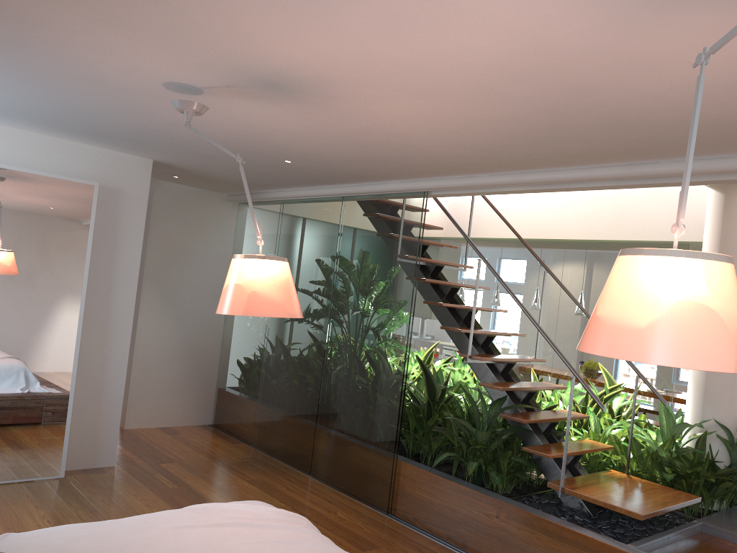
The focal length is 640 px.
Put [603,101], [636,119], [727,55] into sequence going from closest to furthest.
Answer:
[727,55] → [603,101] → [636,119]

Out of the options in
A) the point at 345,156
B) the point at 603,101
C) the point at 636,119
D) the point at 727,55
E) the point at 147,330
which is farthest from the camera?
the point at 147,330

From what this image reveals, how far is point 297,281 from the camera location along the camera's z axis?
556 cm

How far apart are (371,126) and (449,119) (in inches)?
17.7

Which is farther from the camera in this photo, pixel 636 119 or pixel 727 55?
pixel 636 119

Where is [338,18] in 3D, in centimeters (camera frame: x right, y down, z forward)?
(-9, -78, 192)

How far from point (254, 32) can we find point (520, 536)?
10.1ft

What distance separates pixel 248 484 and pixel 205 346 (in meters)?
1.99

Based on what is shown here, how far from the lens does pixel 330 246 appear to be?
5247 mm

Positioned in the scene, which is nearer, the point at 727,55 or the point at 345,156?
the point at 727,55

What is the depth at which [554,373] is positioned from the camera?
20.9ft

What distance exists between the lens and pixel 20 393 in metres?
4.26

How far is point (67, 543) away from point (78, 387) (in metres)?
2.70

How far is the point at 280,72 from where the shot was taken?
2481 millimetres

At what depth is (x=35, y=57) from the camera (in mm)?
2652

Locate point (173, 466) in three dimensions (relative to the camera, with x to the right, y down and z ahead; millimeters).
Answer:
(-1531, 1486, 5002)

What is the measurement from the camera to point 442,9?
70.1 inches

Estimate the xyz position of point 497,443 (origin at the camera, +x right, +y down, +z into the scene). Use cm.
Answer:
(83, 107, 409)

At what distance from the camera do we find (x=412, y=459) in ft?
15.5

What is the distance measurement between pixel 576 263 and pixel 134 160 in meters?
4.17

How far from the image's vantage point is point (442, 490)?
165 inches

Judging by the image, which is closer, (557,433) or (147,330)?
(557,433)

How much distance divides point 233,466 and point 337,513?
1.18 metres
